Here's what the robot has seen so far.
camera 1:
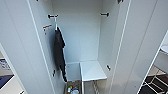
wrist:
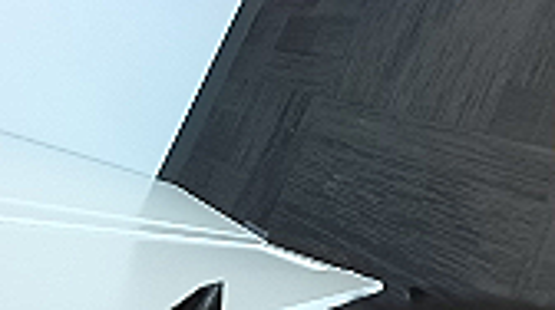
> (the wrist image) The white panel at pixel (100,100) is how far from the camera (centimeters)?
108 centimetres
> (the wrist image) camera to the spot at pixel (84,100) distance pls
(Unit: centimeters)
104 centimetres
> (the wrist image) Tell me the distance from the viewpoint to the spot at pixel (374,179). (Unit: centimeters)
85 centimetres
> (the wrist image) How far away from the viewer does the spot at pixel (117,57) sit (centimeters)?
107 centimetres
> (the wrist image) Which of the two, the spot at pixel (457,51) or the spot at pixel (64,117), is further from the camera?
the spot at pixel (64,117)
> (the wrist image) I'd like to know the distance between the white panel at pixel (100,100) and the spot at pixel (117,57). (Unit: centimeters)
17 centimetres
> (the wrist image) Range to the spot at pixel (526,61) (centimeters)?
75 centimetres
